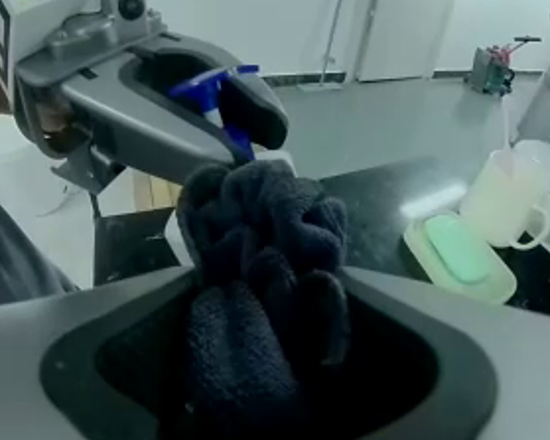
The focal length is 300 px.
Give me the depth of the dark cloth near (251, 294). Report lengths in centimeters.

9.6 centimeters

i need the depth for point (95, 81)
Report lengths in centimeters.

12.1 centimeters

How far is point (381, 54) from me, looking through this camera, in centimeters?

203.4 centimeters

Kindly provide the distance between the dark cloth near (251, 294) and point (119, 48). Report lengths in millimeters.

146 millimeters

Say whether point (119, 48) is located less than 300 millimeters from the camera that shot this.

yes

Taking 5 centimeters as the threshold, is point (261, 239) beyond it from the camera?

yes

